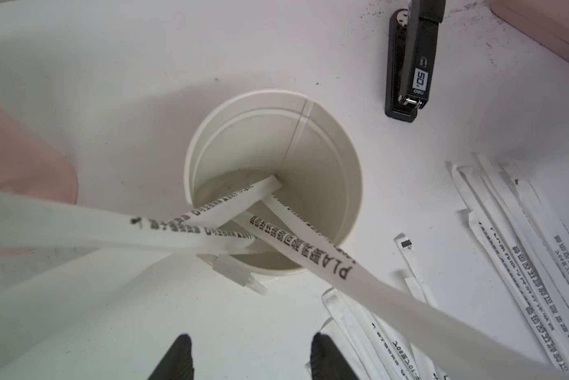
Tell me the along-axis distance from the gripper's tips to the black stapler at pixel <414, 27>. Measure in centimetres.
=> Close to 26.5 centimetres.
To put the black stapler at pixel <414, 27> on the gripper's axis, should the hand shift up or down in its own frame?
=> Move up.
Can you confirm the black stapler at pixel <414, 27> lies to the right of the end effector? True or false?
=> True
